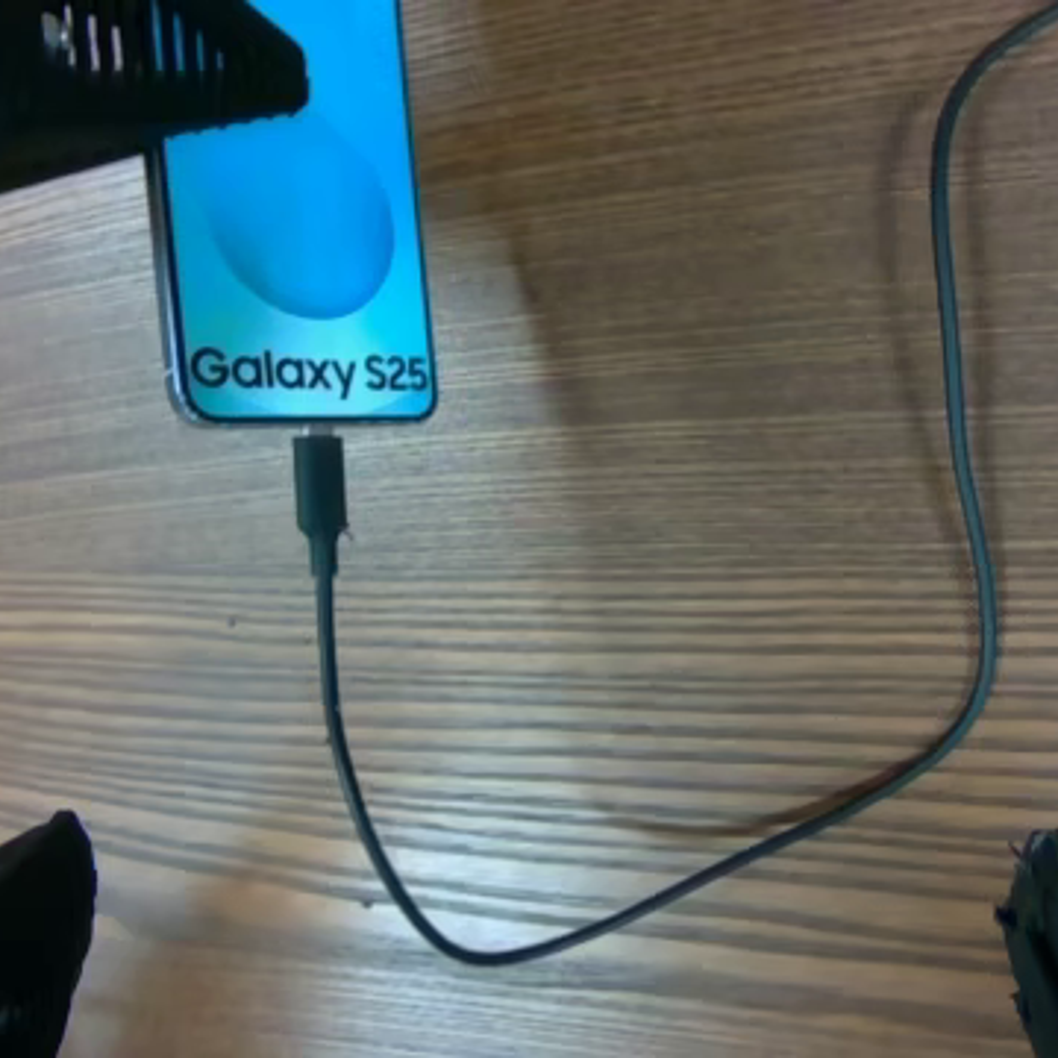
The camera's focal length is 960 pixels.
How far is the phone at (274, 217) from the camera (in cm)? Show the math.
Physical span ~ 6.6 cm
Edges: (153, 229), (416, 203)
Apparent span = sqrt((416 - 153)**2 + (229 - 203)**2) = 264 px
Distance from the camera = focal length * physical span / apparent span = 960 * 6.6 / 264 = 24.0 cm
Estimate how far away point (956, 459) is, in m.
0.253
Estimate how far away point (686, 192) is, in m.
0.265
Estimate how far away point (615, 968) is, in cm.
31.2
